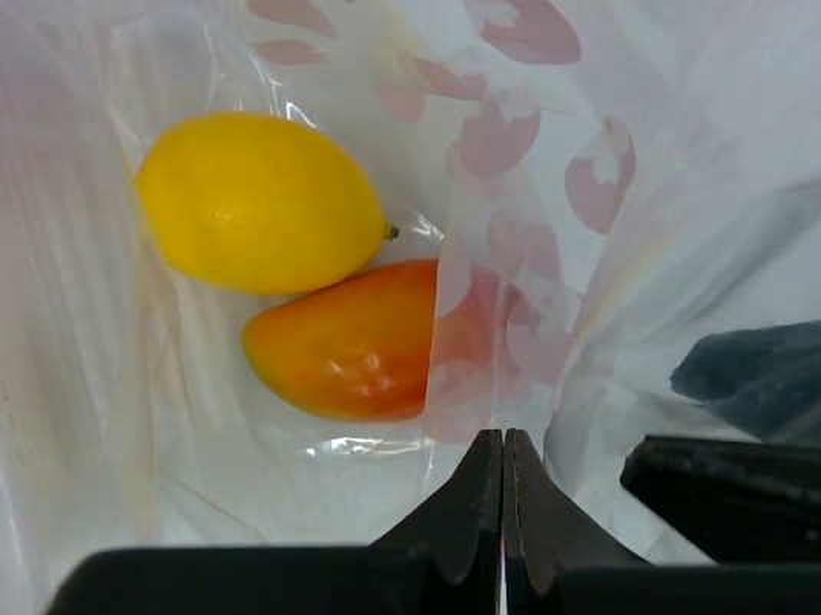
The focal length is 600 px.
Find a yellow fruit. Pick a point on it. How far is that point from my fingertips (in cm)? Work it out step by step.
Where the fingertips would meet: pixel (502, 446), depth ≈ 14.9 cm
Yellow fruit: pixel (261, 207), depth ≈ 20.0 cm
Forward = object depth - fingertip depth = 20.0 - 14.9 = 5.1 cm
Right of the fingertips ≈ -8.1 cm
Down from the fingertips ≈ -7.3 cm
Distance = √(forward² + right² + down²) = √(5.1² + (-8.1)² + (-7.3)²) = 12.0 cm
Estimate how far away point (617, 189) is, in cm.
27.9
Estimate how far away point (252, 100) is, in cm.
25.2
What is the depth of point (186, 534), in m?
0.25
